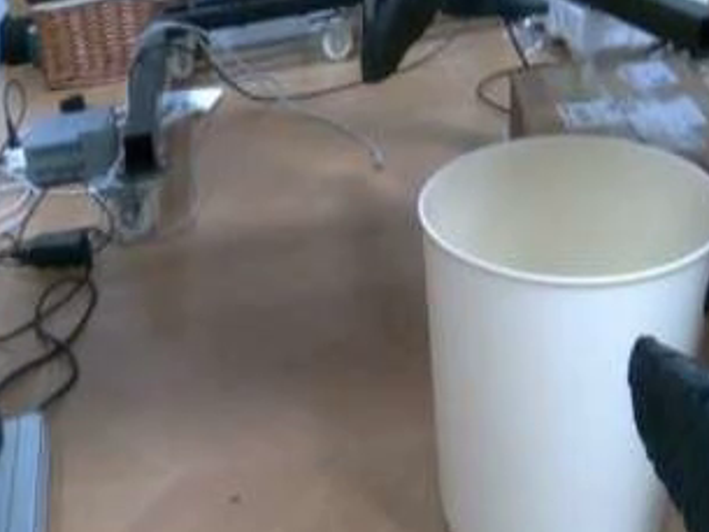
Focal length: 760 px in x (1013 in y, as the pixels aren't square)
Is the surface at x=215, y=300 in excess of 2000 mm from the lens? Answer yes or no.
No

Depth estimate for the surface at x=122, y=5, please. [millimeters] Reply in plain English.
From the lens, the surface at x=122, y=5 is about 1941 mm away.

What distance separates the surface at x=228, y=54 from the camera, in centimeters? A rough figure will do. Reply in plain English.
The surface at x=228, y=54 has a depth from the camera of 195 cm.

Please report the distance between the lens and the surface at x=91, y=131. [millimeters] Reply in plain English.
In this image, the depth of the surface at x=91, y=131 is roughly 1480 mm.

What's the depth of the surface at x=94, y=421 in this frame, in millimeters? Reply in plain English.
In camera coordinates, the surface at x=94, y=421 has a depth of 891 mm.

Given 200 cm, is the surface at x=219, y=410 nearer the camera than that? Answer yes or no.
Yes

